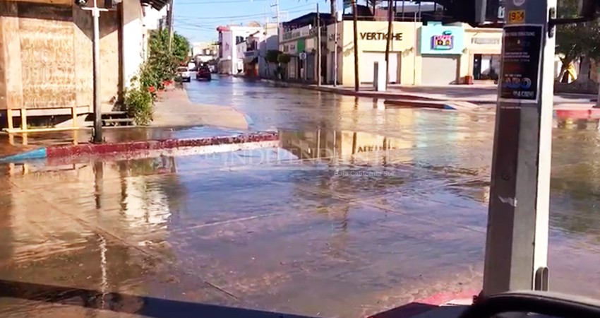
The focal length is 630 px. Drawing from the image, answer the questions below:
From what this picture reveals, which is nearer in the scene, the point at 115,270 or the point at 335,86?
the point at 115,270

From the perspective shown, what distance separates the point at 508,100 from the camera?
3.93m

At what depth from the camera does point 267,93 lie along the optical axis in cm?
4116

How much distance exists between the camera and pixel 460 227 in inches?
297

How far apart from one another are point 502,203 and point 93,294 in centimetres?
330

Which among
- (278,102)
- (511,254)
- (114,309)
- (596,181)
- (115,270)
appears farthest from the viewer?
(278,102)

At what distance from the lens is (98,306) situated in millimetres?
4922

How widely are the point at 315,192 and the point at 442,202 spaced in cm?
186

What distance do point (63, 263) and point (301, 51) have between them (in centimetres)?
6088

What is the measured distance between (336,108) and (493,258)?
23749 mm

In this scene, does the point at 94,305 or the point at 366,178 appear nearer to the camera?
the point at 94,305

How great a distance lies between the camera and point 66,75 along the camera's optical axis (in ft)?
51.5

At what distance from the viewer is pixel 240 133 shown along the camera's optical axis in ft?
51.3

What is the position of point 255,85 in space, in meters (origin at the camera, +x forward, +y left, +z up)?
(56.97, 4.05, 6.60)

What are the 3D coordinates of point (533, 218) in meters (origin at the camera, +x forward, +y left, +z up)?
(4.05, -1.50, -0.38)

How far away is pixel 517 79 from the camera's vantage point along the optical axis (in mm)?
3865

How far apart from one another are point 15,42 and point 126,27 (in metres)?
3.16

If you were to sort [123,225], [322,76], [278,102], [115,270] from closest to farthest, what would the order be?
[115,270] → [123,225] → [278,102] → [322,76]

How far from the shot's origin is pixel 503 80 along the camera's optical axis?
155 inches

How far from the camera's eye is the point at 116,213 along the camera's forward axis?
26.0 feet

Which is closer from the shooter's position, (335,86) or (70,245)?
(70,245)

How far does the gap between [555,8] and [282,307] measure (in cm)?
292

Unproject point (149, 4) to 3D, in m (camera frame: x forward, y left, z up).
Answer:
(23.83, 5.70, 5.83)
